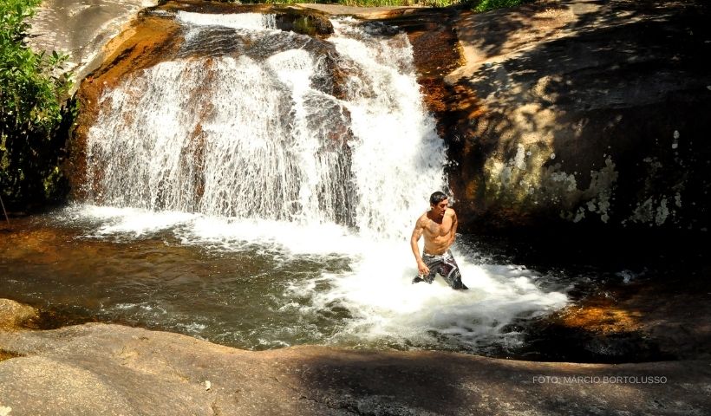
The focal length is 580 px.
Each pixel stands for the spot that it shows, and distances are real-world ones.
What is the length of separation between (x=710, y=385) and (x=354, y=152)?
21.9ft

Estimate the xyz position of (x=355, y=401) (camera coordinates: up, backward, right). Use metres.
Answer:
(-1.16, -3.48, 0.00)

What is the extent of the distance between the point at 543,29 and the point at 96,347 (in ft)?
31.1

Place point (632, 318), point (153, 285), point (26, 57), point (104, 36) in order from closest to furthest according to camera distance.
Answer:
point (632, 318) → point (153, 285) → point (26, 57) → point (104, 36)

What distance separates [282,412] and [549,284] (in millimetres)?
4819

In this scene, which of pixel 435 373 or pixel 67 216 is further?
pixel 67 216

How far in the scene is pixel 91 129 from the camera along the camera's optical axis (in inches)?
417

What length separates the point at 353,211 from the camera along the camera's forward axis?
370 inches

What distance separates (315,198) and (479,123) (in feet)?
9.43

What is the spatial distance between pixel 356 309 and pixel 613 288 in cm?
310

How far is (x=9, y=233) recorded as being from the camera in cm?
912

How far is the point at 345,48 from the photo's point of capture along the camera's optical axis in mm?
12250

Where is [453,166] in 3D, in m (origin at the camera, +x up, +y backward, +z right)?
(0.65, -9.12, 1.55)

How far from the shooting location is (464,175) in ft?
29.5

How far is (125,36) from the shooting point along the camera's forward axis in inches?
478

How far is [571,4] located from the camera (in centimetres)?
1123

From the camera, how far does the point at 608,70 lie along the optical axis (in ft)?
28.8

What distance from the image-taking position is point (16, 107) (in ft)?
31.6

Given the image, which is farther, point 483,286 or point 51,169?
point 51,169

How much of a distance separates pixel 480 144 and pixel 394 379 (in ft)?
18.9

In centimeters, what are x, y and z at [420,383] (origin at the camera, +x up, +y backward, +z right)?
(-112, -371, 41)

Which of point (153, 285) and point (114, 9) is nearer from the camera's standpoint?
point (153, 285)

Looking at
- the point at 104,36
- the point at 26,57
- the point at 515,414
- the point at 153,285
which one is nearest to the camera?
the point at 515,414
